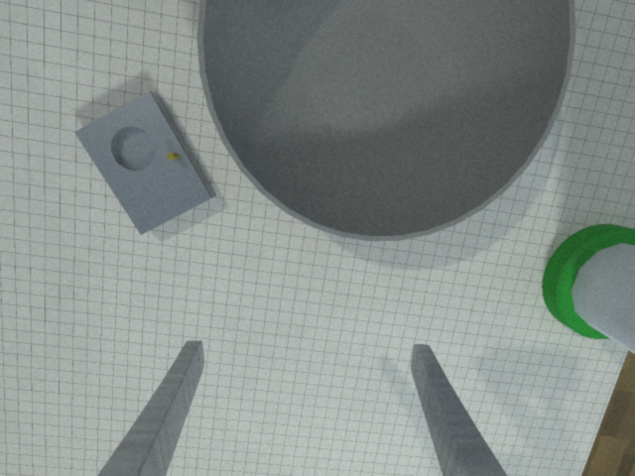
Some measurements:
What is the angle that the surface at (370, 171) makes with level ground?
37 deg.
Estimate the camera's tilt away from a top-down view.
14 deg.
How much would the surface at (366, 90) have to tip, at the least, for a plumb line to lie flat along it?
90 deg.
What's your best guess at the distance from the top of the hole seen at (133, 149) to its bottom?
0.7 cm.
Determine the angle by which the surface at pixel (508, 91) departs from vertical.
34 deg.
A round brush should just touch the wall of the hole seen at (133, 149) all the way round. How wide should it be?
2.8 cm.
